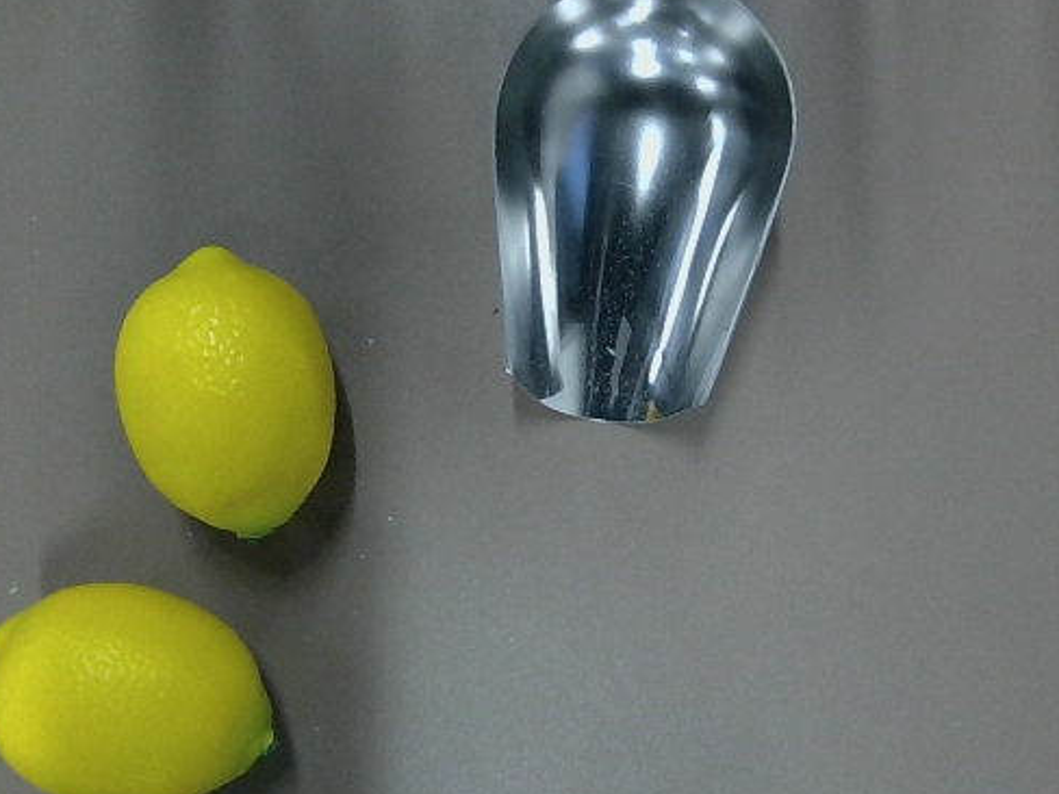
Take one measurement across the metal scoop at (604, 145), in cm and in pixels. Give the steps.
Actual span ~ 9.8 cm
Edge pixels: (495, 145), (793, 145)
Span in pixels = 793 - 495 = 298 px
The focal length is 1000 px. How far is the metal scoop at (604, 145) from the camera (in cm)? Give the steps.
Distance = focal length * actual span / span in pixels = 1000 * 9.8 / 298 = 32.9 cm
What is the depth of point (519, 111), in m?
0.33
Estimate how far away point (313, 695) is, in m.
0.36
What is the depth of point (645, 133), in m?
0.33
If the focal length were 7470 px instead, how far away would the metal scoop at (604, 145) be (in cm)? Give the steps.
Distance = focal length * actual span / span in pixels = 7470 * 9.8 / 298 = 245.7 cm
